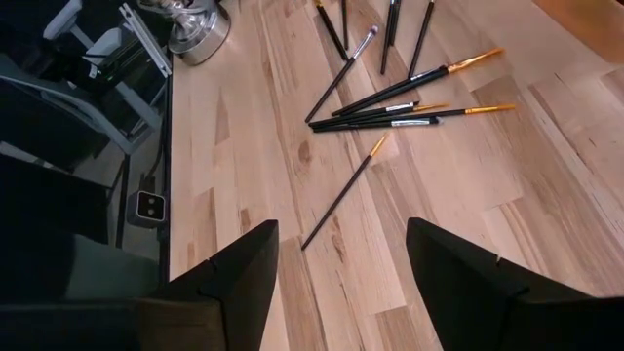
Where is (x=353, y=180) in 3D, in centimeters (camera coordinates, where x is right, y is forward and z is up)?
(3.9, 35.3, -0.6)

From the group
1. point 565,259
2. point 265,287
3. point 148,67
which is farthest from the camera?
point 148,67

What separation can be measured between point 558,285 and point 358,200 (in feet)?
0.925

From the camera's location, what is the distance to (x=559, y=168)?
0.263 metres

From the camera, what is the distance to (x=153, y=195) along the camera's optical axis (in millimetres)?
484

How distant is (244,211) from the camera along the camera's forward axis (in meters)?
0.421

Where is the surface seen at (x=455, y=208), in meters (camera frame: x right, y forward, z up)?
(0.127, 0.292, -0.031)

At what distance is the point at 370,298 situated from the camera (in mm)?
302

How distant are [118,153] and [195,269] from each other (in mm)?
2685

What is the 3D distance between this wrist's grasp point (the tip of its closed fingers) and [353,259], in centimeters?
22.7

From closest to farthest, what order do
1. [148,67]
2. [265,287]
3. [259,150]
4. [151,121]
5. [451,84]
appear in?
[265,287] < [451,84] < [259,150] < [148,67] < [151,121]

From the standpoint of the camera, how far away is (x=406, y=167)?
330mm

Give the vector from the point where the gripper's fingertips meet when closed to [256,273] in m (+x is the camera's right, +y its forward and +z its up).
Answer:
(-0.026, -0.031, -0.006)

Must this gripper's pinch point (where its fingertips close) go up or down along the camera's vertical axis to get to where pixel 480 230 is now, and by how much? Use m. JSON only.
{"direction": "down", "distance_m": 0.030}

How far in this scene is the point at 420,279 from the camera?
0.311ft

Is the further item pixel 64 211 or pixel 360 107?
pixel 64 211

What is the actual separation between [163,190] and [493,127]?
484 millimetres

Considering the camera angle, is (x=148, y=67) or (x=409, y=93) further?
(x=148, y=67)

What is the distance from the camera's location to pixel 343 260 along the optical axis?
329mm

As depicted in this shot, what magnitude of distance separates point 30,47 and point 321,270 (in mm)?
766

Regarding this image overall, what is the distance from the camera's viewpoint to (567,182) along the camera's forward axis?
0.841 feet

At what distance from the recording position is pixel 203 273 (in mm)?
67

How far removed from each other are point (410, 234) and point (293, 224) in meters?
0.280

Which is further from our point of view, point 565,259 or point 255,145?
point 255,145

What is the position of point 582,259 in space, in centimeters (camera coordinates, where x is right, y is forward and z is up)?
(19.9, 23.5, -6.4)

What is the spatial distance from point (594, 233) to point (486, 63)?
0.185 meters

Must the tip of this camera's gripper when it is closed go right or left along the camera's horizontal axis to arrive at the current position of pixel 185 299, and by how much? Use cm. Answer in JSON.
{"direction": "left", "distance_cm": 3.4}
